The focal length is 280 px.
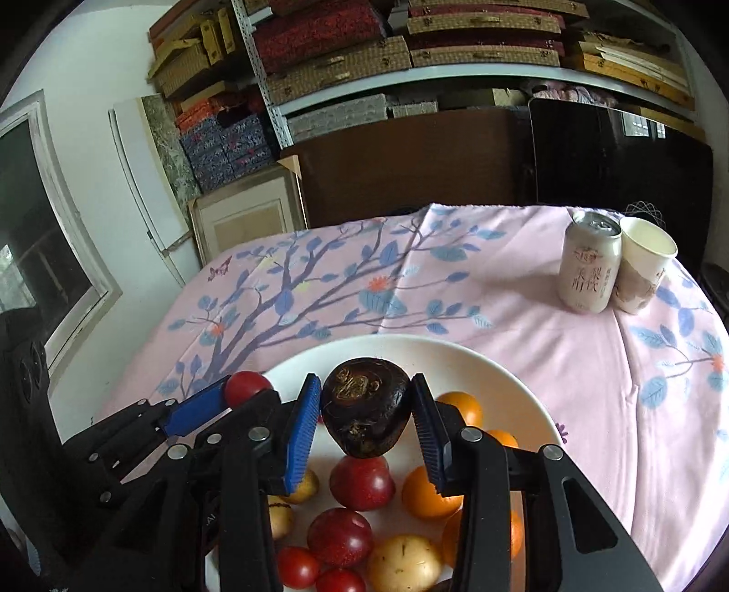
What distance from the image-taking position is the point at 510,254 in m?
0.318

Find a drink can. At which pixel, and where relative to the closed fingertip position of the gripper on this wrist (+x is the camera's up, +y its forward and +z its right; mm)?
[590, 267], offset (76, 63, 202)

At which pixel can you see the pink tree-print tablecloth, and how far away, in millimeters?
(365,273), 362 millimeters

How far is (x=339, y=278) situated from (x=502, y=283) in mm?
206

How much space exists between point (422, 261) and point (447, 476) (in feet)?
1.008

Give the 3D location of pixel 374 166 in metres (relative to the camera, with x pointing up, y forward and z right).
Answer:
(0.520, 0.924, 0.028)

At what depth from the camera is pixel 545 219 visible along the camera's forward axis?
13.99 inches

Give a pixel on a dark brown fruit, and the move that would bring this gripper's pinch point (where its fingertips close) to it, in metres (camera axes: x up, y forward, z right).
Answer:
[365,405], offset (-0.001, -0.023, -0.002)

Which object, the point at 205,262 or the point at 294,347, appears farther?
the point at 205,262

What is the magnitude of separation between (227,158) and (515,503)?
4.917 ft

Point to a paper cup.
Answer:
(645, 264)

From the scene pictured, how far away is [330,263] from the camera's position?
402mm

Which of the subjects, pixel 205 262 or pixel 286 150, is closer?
pixel 286 150

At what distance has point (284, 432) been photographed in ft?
0.271

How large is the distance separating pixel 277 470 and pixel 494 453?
0.062 m

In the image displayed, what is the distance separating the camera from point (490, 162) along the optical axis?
31.50 inches

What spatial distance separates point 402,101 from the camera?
0.838 m

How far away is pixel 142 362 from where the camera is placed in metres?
0.337

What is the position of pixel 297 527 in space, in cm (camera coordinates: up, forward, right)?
(-15.1, 14.8, -4.8)

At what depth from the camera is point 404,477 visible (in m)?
0.164

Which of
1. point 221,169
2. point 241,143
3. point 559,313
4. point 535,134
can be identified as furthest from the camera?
point 221,169
